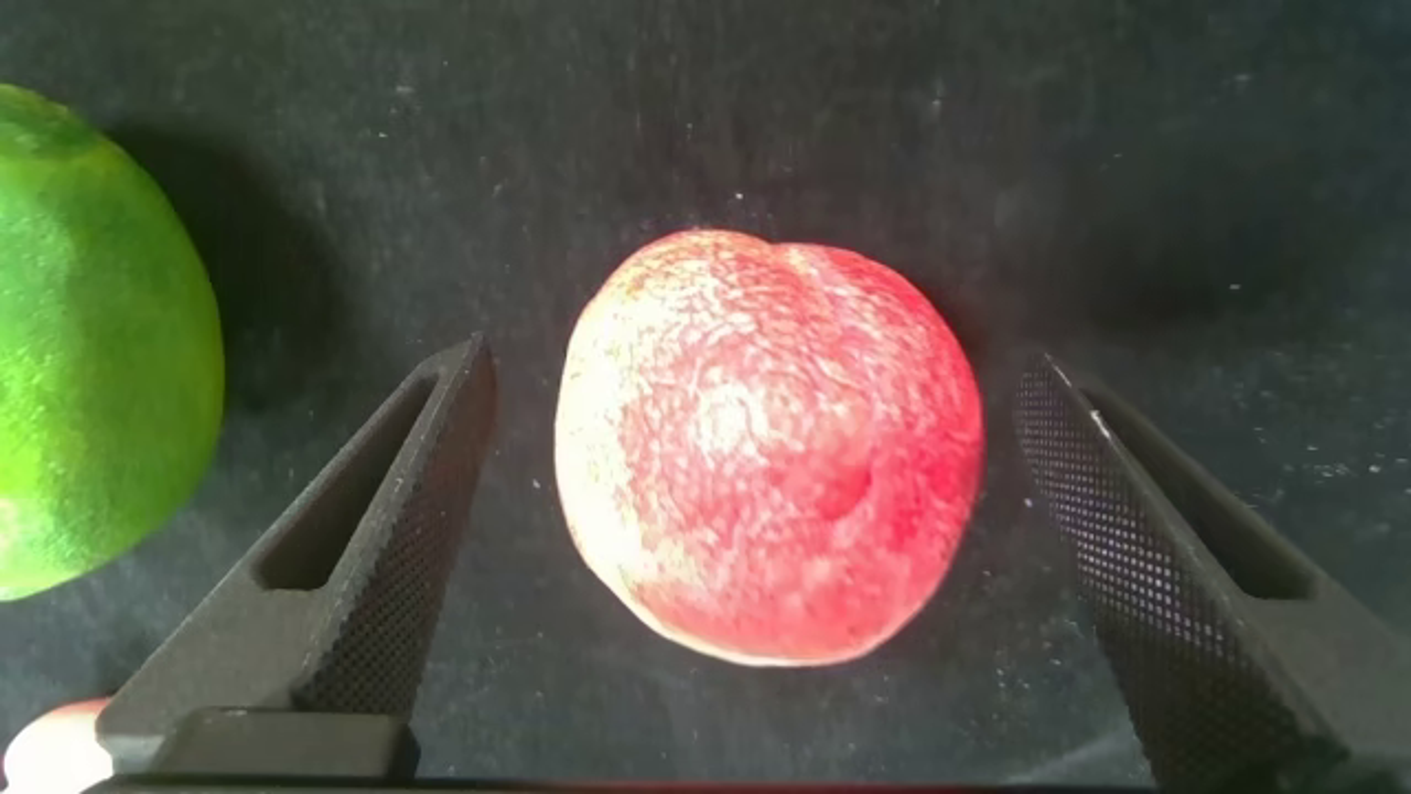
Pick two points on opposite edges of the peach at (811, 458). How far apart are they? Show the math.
Real size ~ 5.6 cm
Endpoints: (555, 419), (980, 485)
Size in the image = sqrt((980 - 555)**2 + (485 - 419)**2) = 430 px
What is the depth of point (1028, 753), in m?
0.174
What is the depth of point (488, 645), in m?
0.173
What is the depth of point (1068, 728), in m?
0.170
